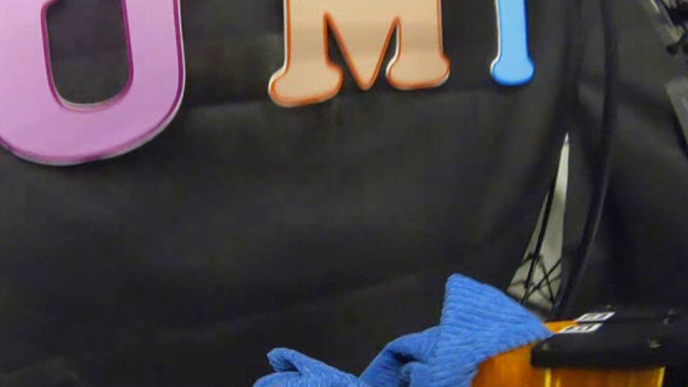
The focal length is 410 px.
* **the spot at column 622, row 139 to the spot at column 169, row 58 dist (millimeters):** 927
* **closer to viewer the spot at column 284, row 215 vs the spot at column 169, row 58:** spot at column 169, row 58
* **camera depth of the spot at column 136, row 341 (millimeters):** 463
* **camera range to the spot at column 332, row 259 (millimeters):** 613
